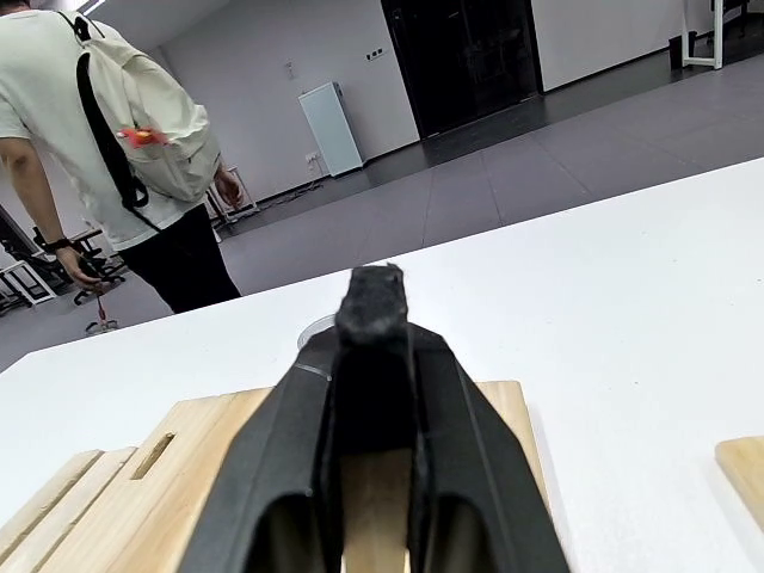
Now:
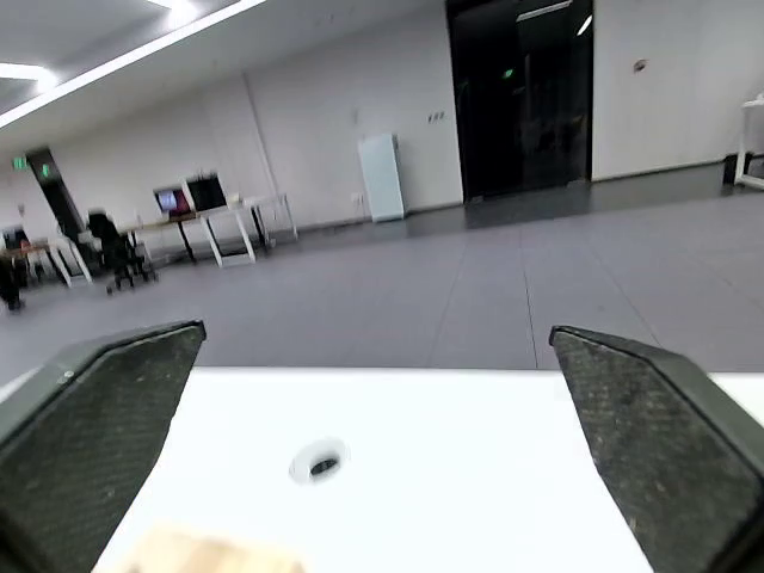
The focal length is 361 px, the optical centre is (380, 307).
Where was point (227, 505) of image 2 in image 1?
[247, 386]
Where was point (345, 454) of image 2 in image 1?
hidden
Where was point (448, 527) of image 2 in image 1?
[459, 339]
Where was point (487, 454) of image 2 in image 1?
[484, 284]
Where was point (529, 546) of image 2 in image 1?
[536, 329]
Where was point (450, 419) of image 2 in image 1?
[444, 273]
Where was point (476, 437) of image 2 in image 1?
[471, 277]
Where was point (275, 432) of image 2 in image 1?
[278, 329]
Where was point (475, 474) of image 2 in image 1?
[476, 300]
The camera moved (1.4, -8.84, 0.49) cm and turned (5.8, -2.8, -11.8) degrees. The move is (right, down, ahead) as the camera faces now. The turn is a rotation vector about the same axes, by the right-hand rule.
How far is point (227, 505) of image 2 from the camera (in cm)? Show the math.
Match in image 1: (247, 386)
Lens distortion: small
With the camera's turn undone = (247, 386) rotated by (-5.8, 2.8, 11.8) degrees = (247, 396)
Disparity in y = 396 − 505 = -109 px
Pixels from centre = 396 − 307 = 89 px
Depth = (focal length × move down − pixels from centre × move ahead) / disparity = (361 × (-8.84) − 89 × 0.49) / (-109) = (-3191.24 − 43.61) / (-109) = -3234.85 / (-109) = 29.7 cm
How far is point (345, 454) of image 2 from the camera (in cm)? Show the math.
Match in image 1: hidden, so can't triangulate
Depth by eye ≈ 32.7 cm
